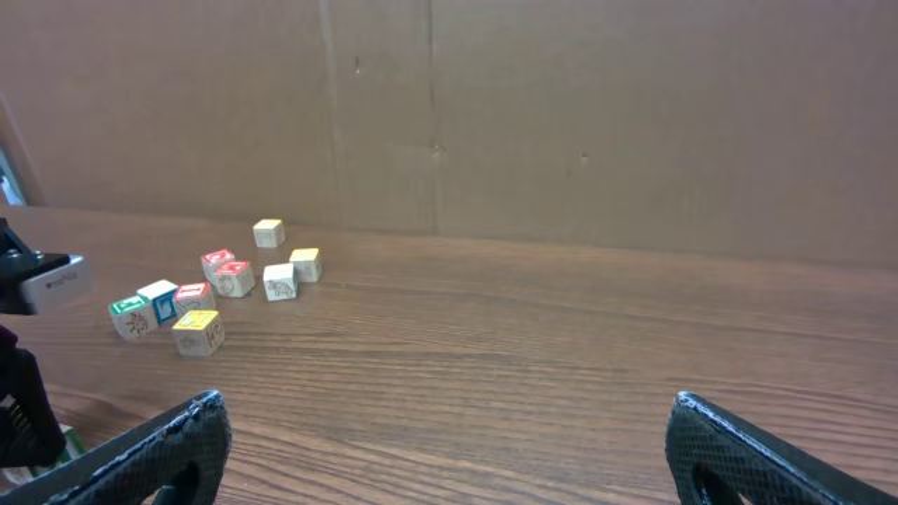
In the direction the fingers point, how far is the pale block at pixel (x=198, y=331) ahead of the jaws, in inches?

I'd say 10.3 in.

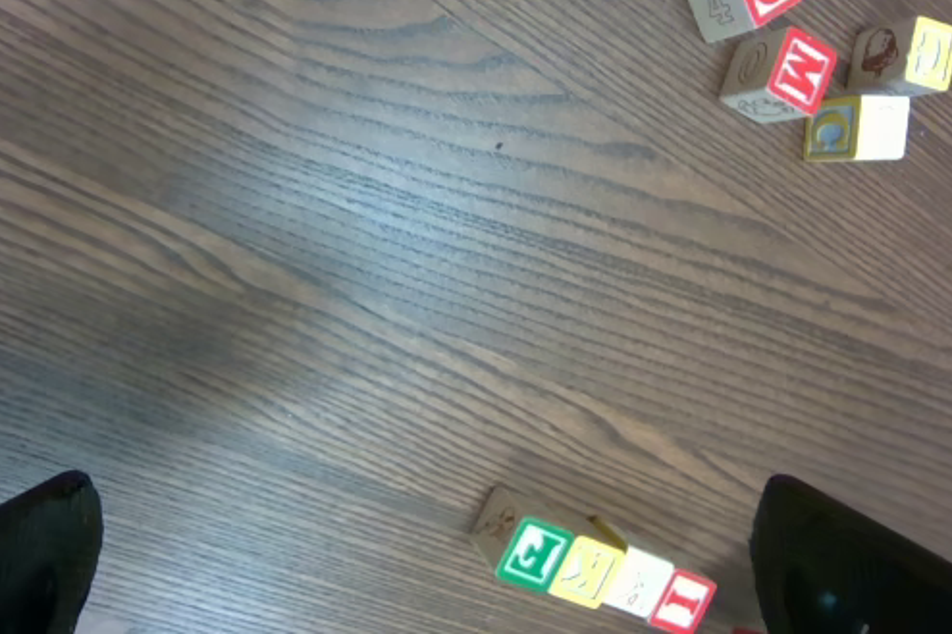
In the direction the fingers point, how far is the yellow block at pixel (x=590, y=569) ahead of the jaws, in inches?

I'd say 5.0 in.

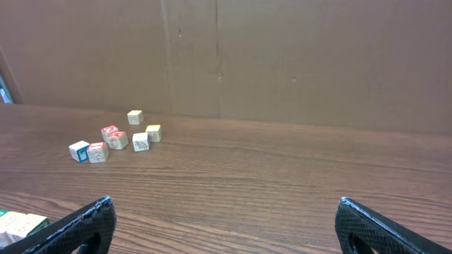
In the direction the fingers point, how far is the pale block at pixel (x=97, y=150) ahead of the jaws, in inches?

I'd say 12.6 in.

